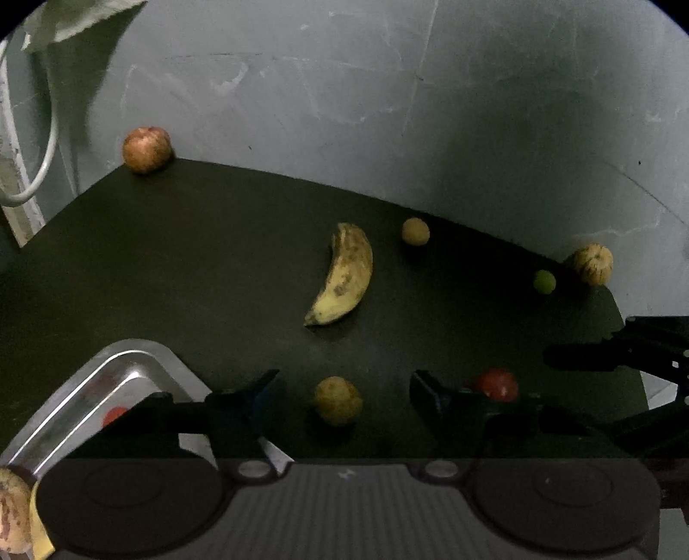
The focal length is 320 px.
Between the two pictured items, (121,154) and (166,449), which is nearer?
(166,449)

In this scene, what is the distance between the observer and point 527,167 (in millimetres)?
279

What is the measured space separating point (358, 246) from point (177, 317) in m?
0.143

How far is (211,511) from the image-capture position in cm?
4.4

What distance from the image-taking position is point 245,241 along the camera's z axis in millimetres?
266

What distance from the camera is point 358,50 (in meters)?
0.237

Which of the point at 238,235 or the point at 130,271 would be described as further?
the point at 238,235

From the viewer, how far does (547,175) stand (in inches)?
10.90

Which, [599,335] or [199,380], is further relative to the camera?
[599,335]

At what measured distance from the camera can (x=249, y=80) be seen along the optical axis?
0.275m

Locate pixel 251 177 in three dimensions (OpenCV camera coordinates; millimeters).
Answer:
(-113, -138, 339)

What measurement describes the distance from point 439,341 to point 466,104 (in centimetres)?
22.6

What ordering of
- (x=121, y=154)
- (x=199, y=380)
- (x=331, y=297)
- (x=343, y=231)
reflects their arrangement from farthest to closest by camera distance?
(x=121, y=154) > (x=343, y=231) > (x=331, y=297) > (x=199, y=380)

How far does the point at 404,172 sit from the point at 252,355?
0.808ft

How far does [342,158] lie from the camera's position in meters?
0.327

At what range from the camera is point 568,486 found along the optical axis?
1.66 inches

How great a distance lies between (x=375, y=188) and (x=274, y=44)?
7.87 inches

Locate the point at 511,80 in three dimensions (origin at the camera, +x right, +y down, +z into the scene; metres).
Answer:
(0.153, -0.205, 0.221)

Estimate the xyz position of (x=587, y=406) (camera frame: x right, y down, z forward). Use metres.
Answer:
(0.203, 0.093, 0.204)

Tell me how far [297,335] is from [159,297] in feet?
0.367

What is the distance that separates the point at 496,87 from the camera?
0.759ft

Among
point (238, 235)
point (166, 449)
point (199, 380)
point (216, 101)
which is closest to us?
point (166, 449)

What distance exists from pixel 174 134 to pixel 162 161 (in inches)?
1.90
